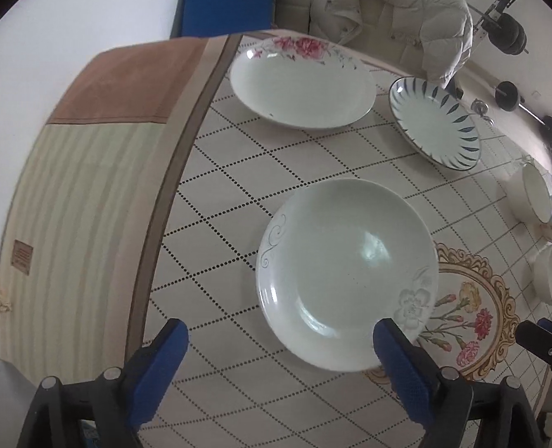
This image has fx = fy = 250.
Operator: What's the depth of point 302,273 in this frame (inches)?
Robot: Approx. 10.8 in.
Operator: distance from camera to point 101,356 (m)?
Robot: Approx. 0.238 m.
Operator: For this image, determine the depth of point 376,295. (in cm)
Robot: Approx. 26.6 cm.
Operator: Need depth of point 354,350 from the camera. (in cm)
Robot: Approx. 24.1 cm.
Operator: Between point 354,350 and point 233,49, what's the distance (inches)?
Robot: Approx. 18.7 in.
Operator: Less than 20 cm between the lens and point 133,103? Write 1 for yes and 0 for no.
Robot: 0
